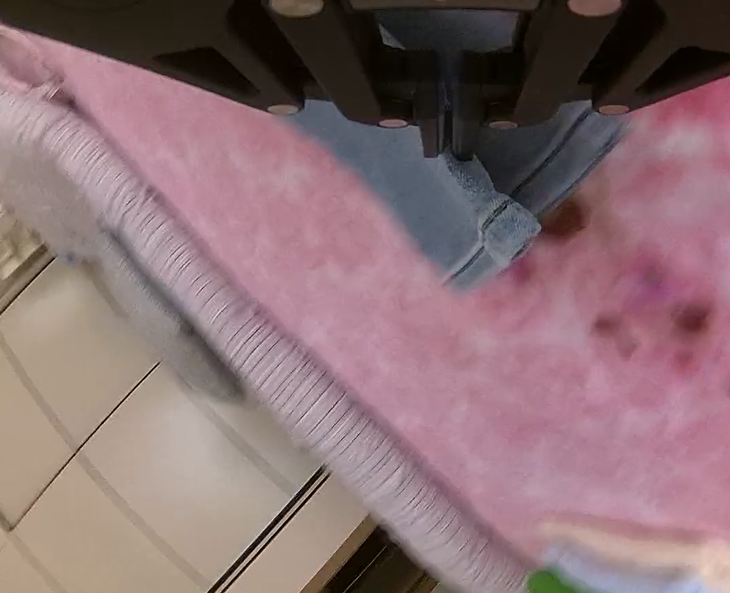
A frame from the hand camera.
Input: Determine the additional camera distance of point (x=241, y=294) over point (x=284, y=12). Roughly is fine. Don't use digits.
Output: eighty-six centimetres
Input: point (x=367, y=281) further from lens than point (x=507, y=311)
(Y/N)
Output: Y
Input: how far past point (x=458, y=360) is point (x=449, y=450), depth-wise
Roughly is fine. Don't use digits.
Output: twenty-five centimetres
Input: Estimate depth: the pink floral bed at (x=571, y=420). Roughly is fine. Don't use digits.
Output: thirty-seven centimetres
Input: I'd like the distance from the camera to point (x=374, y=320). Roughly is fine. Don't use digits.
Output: fifty-five centimetres
